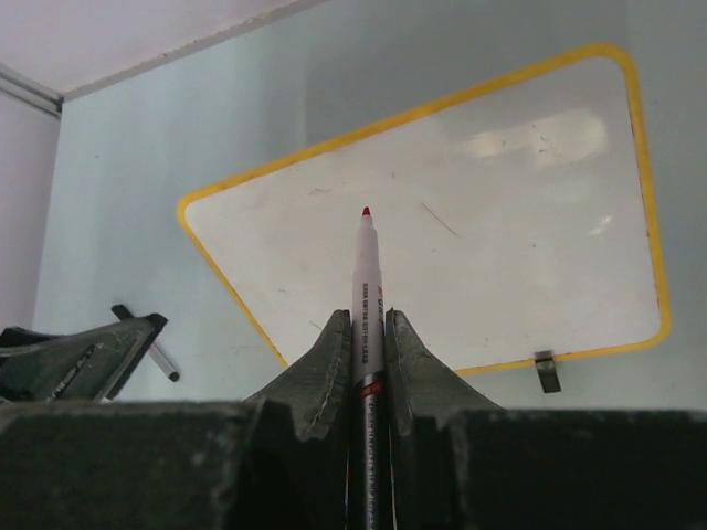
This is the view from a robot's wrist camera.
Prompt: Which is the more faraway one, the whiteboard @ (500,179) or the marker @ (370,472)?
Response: whiteboard

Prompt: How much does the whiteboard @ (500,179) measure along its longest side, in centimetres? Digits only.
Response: 29.7

